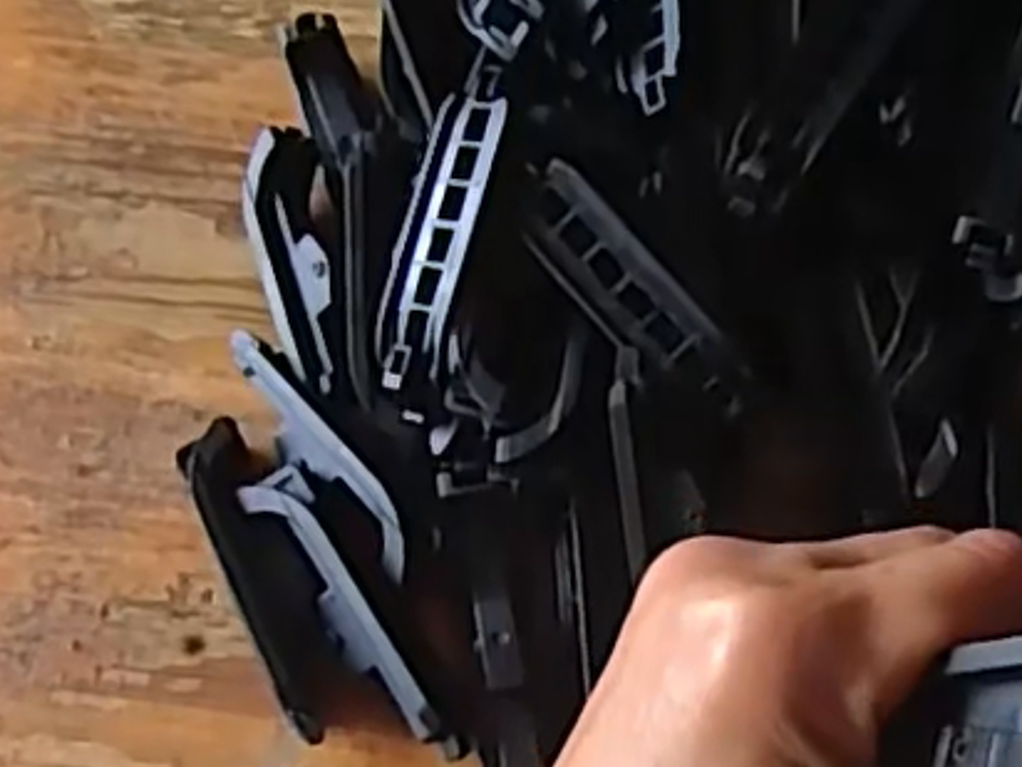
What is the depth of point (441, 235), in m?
0.31
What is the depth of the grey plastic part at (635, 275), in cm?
30.2
